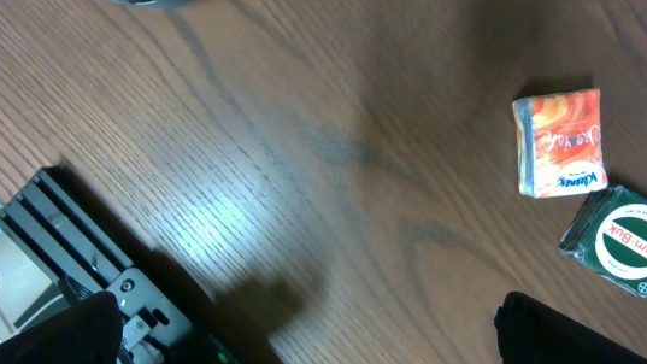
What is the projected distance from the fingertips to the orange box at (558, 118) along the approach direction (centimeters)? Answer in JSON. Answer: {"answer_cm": 19}
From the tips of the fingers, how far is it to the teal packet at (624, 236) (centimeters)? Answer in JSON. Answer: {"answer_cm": 30}
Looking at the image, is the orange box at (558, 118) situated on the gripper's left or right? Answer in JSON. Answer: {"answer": "right"}
